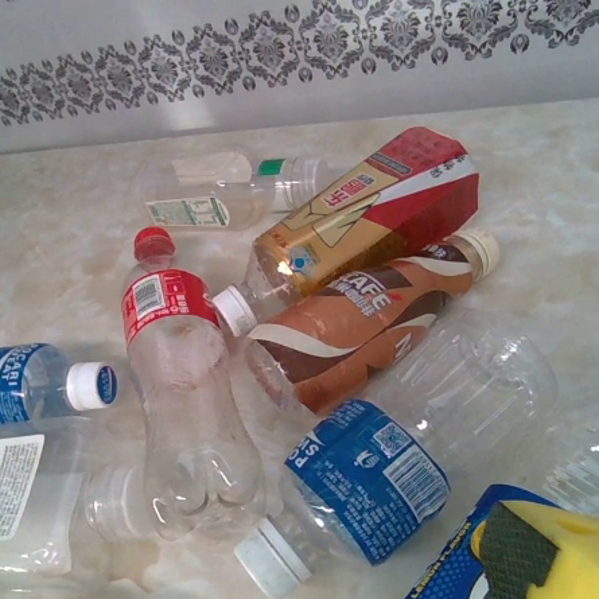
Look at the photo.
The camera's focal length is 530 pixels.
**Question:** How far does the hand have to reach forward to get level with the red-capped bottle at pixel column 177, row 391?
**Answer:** 182 millimeters

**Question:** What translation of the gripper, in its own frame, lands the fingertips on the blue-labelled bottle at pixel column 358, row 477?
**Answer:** right: 55 millimeters, down: 77 millimeters, forward: 100 millimeters

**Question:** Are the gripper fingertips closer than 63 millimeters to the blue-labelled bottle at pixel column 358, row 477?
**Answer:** no

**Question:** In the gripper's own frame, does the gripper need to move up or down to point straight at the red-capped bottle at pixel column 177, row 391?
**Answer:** down

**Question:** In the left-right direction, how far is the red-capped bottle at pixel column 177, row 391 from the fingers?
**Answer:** left: 26 millimeters

